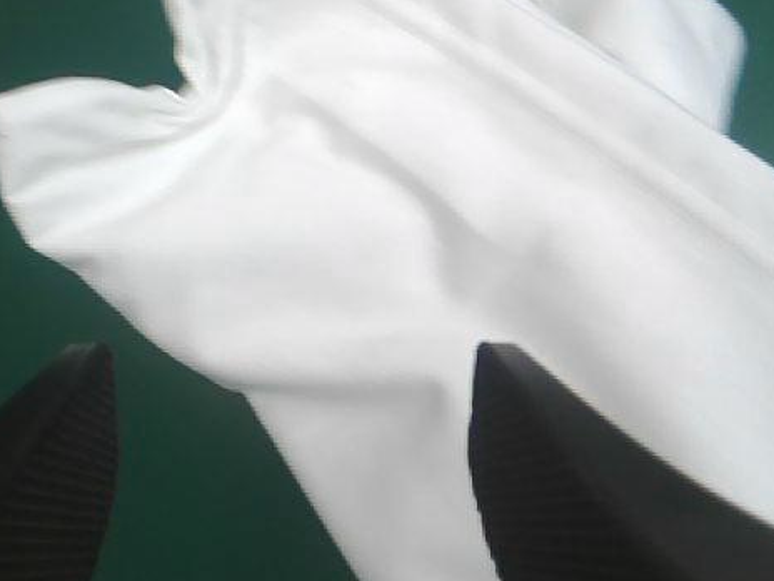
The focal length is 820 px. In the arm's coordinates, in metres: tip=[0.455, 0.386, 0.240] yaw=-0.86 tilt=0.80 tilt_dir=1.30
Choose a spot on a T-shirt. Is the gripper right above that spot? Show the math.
T-shirt: pixel (412, 189)
Where the gripper would land: (513, 416)
Offset right in the image ≈ -0.029 m
Offset up in the image ≈ 0.071 m
Image right, in the arm's axes = (cos(yaw), sin(yaw)) = (cos(-0.86), sin(-0.86)) = (0.652, -0.758)
Image up, in the arm's axes = (-sin(yaw), cos(yaw)) = (0.758, 0.652)
Move = offset right × image right + offset up × image up = -0.029 × (0.652, -0.758) + 0.071 × (0.758, 0.652) = (0.035, 0.068) m
Target = tip + move = (0.455, 0.386) + (0.035, 0.068) = (0.490, 0.454) m
Distance to move = √(0.035² + 0.068²) = 0.076 m
Lined up (within 0.02 m)? 0.076 ≥ 0.02, so no
